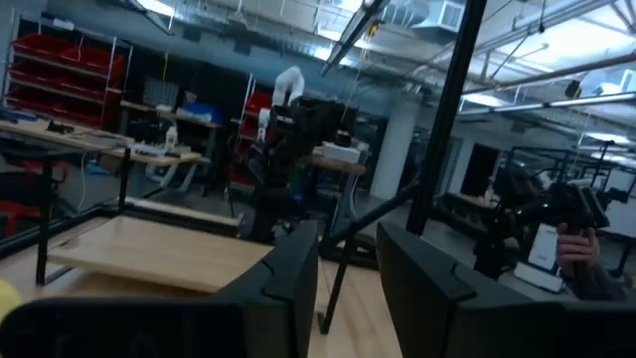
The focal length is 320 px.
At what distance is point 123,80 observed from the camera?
3673mm

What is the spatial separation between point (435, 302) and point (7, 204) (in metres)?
2.740

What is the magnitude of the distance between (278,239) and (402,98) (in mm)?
4106

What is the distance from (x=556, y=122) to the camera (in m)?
4.343

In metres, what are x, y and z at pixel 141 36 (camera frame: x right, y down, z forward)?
(-2.137, -1.747, 3.808)

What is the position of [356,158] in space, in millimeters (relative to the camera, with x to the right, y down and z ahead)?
(282, -188, 2538)

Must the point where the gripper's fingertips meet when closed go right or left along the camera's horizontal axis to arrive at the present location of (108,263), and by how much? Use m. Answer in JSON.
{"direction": "left", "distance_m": 0.299}

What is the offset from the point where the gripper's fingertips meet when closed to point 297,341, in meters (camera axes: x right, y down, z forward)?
(-0.015, 0.016, -0.038)

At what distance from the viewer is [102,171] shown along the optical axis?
11.458 ft

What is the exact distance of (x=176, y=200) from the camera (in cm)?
309.7

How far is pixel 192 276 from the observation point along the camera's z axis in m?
0.455

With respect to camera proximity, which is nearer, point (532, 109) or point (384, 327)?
point (384, 327)

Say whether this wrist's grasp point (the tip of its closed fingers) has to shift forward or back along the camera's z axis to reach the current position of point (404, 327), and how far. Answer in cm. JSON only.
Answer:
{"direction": "back", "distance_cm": 2.9}

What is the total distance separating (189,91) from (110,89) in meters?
0.865

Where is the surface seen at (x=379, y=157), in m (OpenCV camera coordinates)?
(0.818, -0.347, 4.488)

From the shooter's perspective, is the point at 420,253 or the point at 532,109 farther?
the point at 532,109

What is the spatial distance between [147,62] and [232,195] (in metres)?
1.851

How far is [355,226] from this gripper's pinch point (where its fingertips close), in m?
0.672

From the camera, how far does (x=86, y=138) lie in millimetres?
1911

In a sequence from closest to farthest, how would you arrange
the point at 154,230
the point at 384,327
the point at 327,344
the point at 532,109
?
the point at 327,344, the point at 384,327, the point at 154,230, the point at 532,109

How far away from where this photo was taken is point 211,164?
12.025ft

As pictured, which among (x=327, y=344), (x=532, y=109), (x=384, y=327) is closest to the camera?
(x=327, y=344)

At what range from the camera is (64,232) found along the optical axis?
0.549m

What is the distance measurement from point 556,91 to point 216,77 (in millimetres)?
4378

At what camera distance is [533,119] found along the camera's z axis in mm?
4400

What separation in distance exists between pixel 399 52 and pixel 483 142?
169.1cm

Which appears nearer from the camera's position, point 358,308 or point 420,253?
point 420,253
